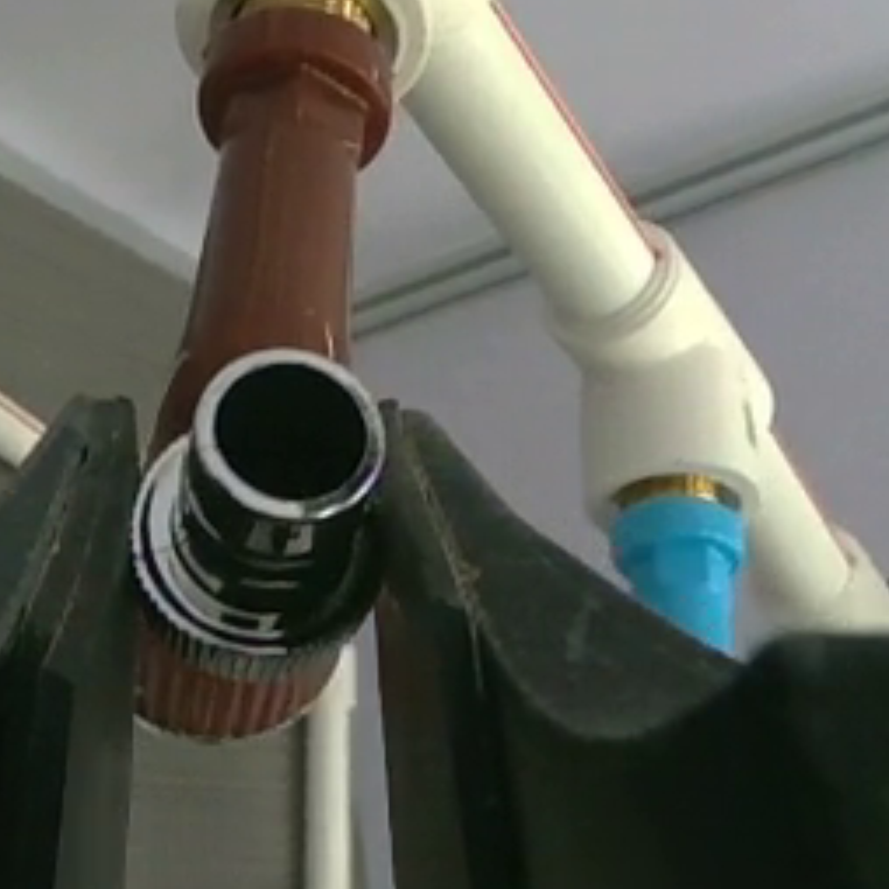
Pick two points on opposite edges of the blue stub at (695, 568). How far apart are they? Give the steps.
Actual span ≈ 2.6 cm
Opposite edges: (613, 555), (741, 576)
Span in pixels = √((741 - 613)² + (576 - 555)²) = 130 px
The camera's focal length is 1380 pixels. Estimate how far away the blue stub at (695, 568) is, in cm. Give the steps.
Depth = focal length · actual span / span in pixels = 1380 · 2.6 / 130 = 27.6 cm
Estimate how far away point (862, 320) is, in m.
0.873
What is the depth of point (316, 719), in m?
0.851
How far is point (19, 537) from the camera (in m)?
0.104
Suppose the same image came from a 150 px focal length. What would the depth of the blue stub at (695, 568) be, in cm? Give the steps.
Depth = focal length · actual span / span in pixels = 150 · 2.6 / 130 = 3.0 cm
